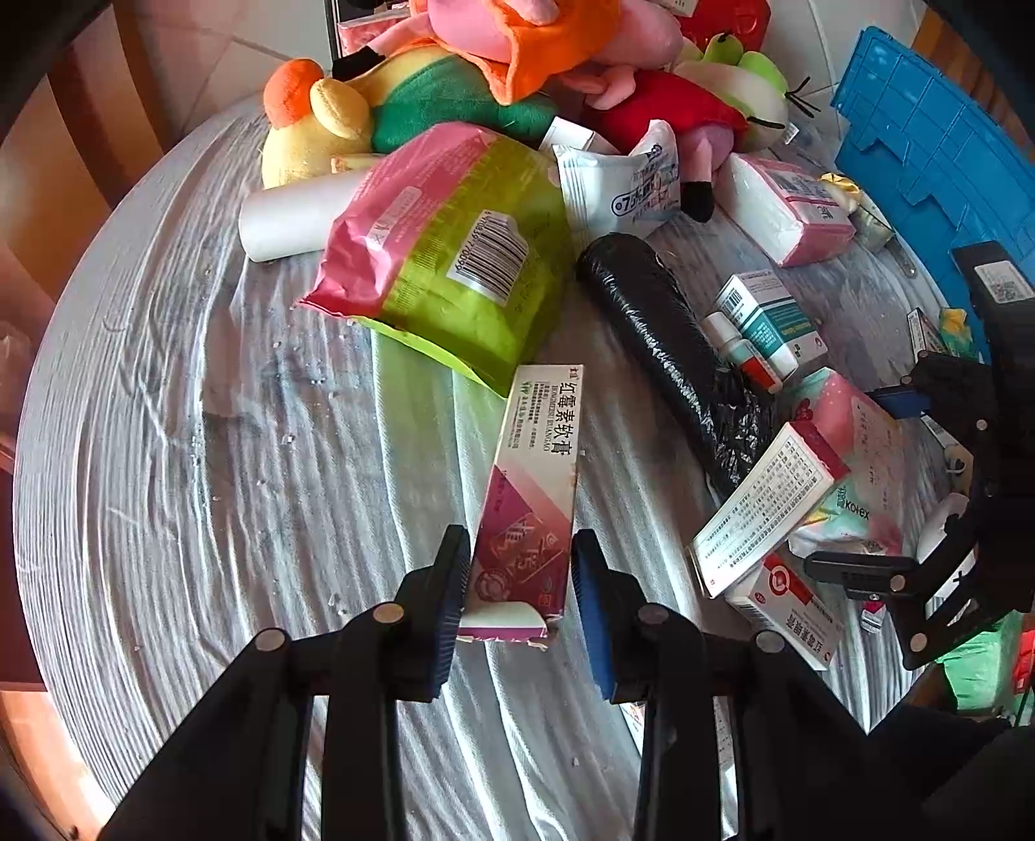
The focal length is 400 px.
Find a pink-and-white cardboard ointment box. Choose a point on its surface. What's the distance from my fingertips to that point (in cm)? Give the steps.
Where the fingertips would meet: at (516, 542), depth ≈ 13.1 cm
Pink-and-white cardboard ointment box: at (522, 544), depth ≈ 11.5 cm
Ahead = object depth − fingertip depth = 11.5 − 13.1 = -1.6 cm
Right of the fingertips ≈ 0.2 cm
Down from the fingertips ≈ -0.3 cm
Total distance = √(ahead² + right² + down²) = √((-1.6)² + 0.2² + (-0.3)²) = 1.6 cm
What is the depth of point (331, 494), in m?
0.152
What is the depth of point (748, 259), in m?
0.230
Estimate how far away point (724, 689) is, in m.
0.062
